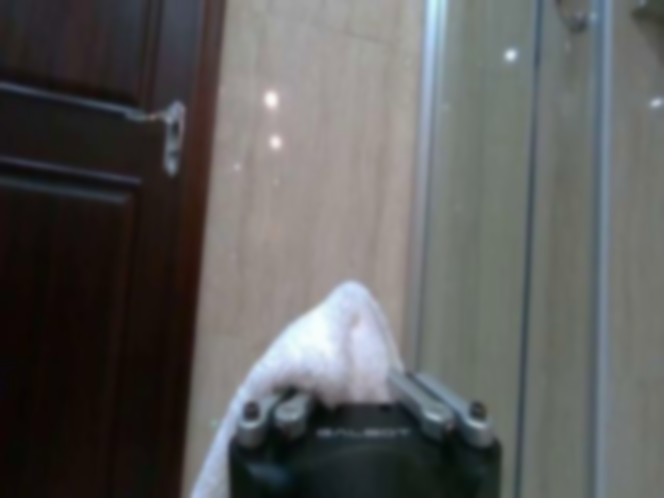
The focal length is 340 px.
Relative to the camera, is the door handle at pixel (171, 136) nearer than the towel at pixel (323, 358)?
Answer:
no
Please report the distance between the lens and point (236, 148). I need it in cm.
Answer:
80.7 centimeters
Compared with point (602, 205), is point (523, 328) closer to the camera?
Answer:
no
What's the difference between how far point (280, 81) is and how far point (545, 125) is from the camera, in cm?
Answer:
33.4 centimeters
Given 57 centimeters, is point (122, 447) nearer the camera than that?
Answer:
no
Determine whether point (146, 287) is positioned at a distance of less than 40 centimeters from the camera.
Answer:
no
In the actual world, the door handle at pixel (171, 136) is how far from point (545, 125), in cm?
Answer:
82.7 centimeters
